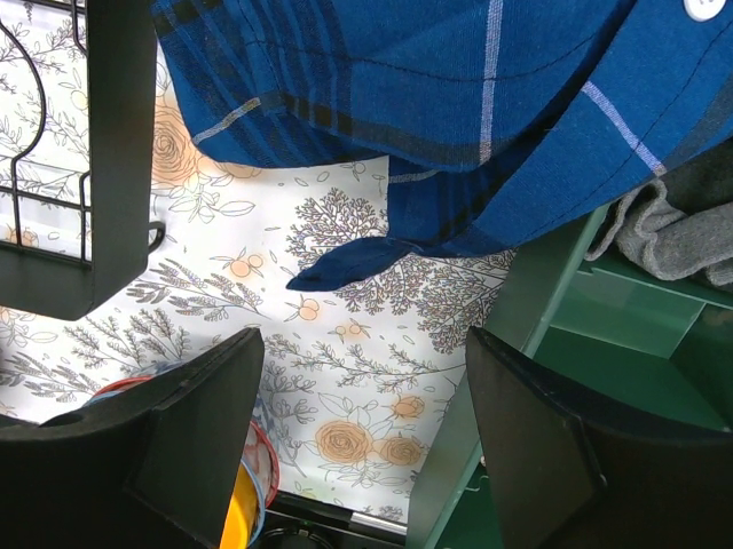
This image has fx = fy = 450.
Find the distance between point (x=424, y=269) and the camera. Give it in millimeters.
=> Estimated at 253 mm.
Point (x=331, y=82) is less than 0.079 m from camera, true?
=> no
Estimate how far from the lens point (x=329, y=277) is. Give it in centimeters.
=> Roughly 16.6 cm.
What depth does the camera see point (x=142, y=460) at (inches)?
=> Roughly 2.8 in.
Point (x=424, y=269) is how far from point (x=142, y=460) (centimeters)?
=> About 19.7 cm apart.
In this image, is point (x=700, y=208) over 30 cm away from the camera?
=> no
